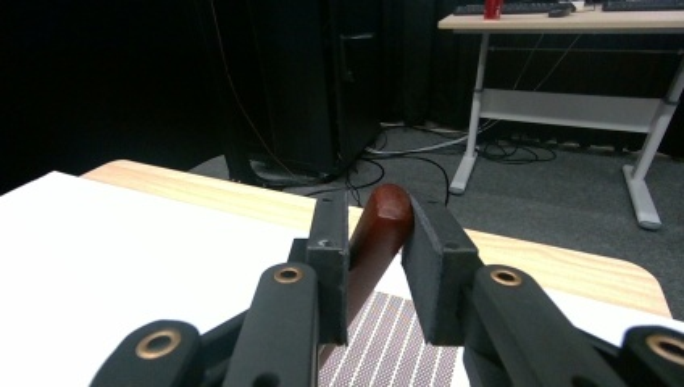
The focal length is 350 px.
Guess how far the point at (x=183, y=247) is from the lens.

38 centimeters

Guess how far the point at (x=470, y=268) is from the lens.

7 centimeters

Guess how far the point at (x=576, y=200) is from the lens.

160 centimeters

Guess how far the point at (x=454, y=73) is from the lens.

206 centimeters

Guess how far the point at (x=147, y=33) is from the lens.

125 centimeters

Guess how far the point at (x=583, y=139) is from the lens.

199 centimeters

